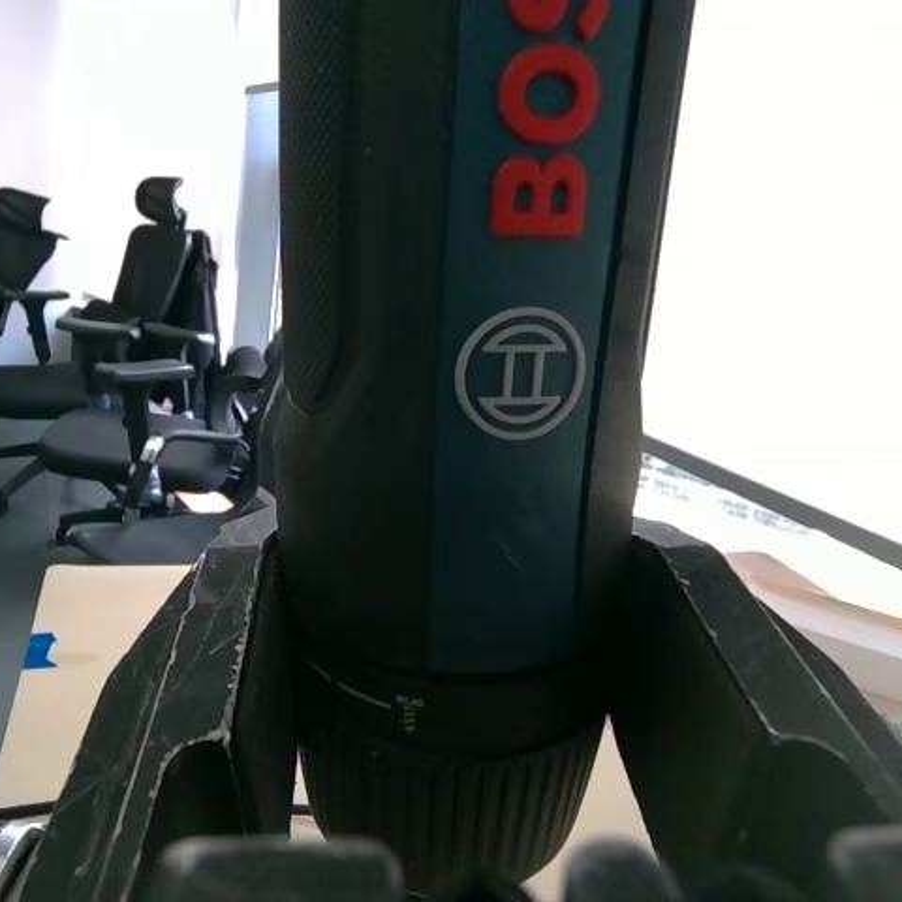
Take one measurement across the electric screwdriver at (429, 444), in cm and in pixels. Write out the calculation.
Actual size ≈ 3.5 cm
Edges: (277, 443), (639, 447)
Size in the image = √((639 - 277)² + (447 - 443)²) = 362 px
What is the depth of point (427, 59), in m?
0.056
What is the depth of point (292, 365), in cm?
6.9
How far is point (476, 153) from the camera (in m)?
0.058
